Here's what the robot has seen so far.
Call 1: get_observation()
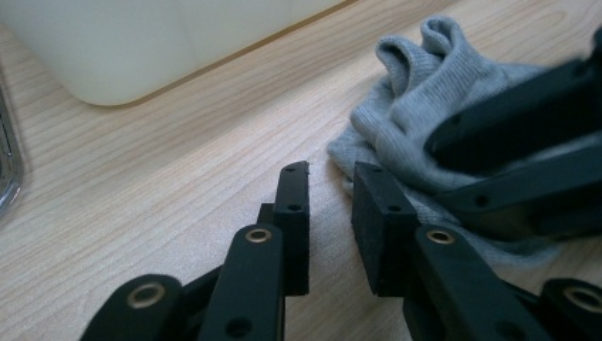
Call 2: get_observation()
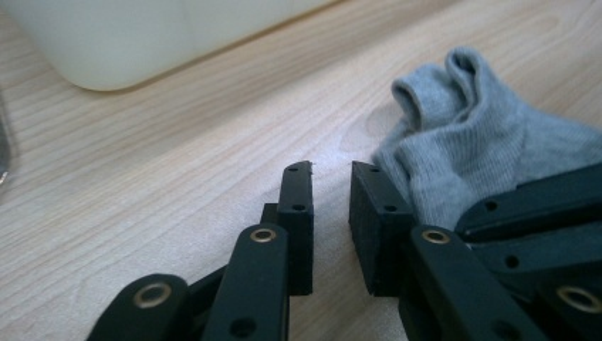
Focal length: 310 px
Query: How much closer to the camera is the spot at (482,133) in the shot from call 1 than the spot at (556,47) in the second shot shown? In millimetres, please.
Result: 88
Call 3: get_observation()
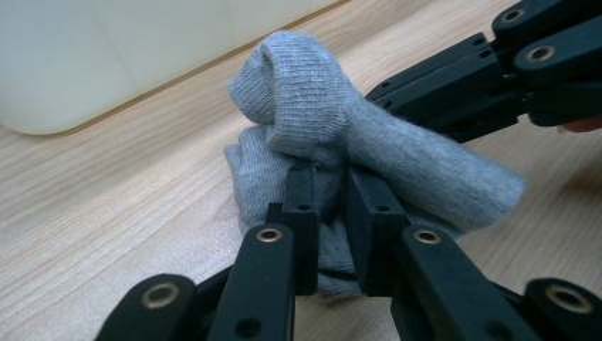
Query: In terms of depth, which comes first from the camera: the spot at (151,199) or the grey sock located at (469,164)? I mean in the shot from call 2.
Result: grey sock located at (469,164)
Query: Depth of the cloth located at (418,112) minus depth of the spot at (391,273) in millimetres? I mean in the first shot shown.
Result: 23
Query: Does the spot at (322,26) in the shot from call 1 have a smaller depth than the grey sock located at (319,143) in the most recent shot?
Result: No.
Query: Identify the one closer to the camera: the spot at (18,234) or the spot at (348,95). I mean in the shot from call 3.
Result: spot at (348,95)
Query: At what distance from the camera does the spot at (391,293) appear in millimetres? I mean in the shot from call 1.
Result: 74
